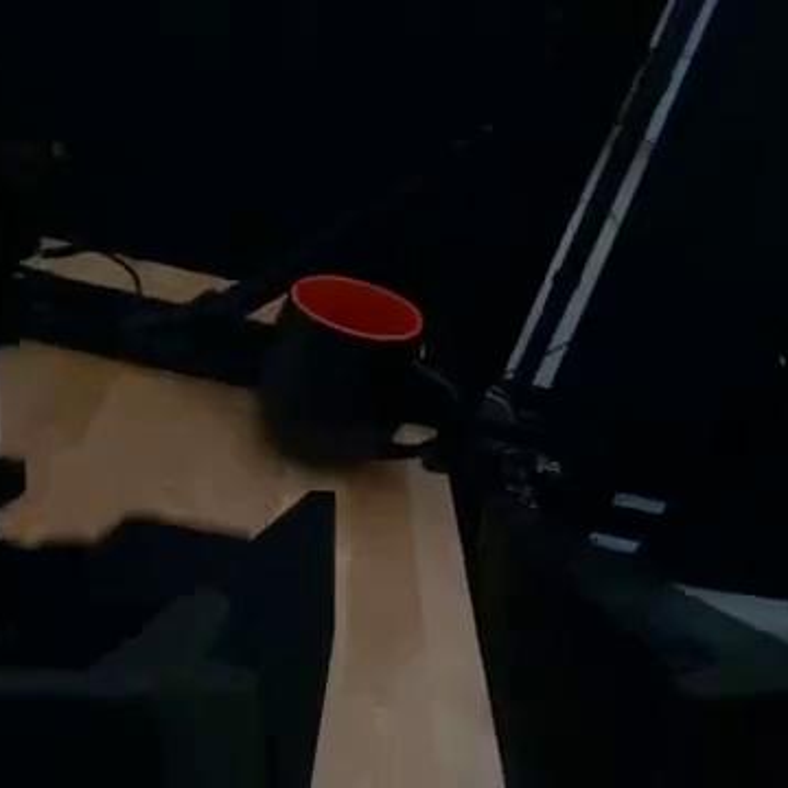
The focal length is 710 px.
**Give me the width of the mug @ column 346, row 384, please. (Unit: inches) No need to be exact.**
Looks like 4 inches.

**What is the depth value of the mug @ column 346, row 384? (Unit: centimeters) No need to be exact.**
The camera is 44 centimeters from the mug @ column 346, row 384.

